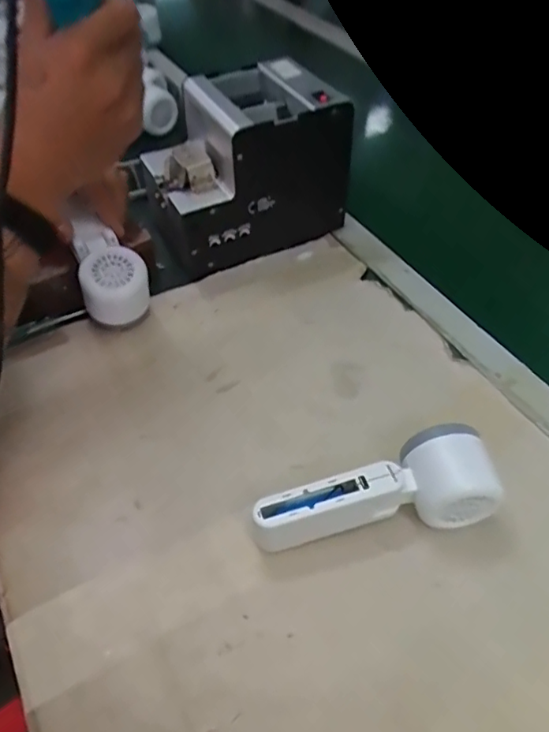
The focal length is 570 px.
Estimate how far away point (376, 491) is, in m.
0.371
